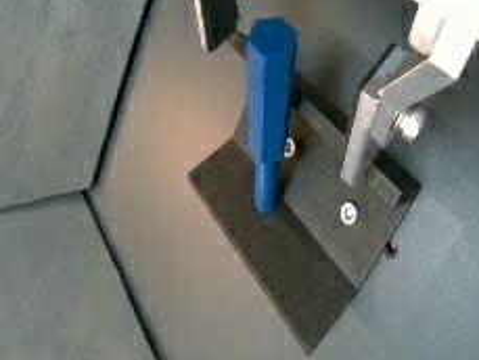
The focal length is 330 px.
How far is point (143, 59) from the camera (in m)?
0.324
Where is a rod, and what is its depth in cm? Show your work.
Pixel: (268, 114)
Opposite edges: (247, 115), (289, 115)
Apparent size = 289 − 247 = 42 px
Physical size ≈ 2.1 cm
Distance = focal length × physical size ÷ apparent size = 330 × 2.1 ÷ 42 = 16.5 cm
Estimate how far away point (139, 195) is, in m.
0.327
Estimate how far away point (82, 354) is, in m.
0.302
